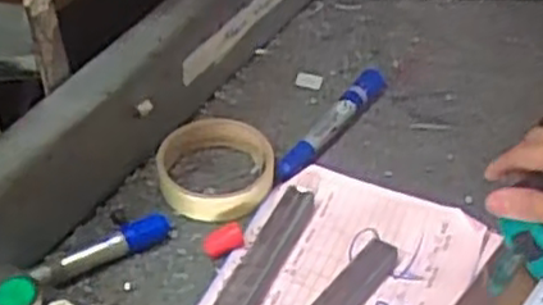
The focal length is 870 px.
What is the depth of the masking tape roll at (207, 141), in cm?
64.7
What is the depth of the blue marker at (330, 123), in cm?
68.9
